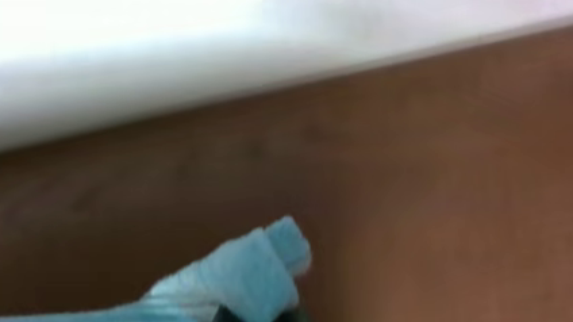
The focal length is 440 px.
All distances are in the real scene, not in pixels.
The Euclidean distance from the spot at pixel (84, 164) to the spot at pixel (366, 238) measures 38 cm.
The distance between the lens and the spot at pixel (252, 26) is 46 cm.
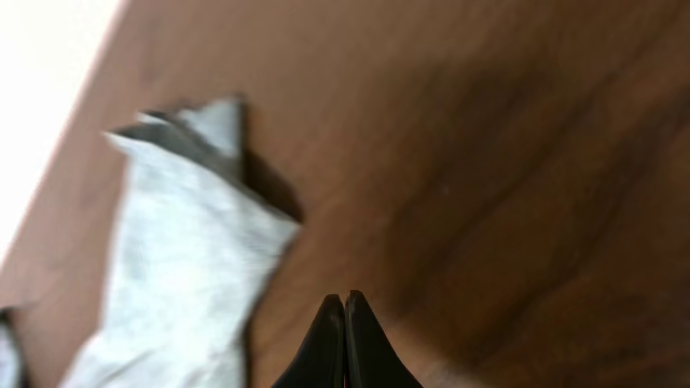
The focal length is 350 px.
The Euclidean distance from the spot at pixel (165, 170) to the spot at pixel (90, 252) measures 17 cm.
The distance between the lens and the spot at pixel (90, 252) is 28 cm.
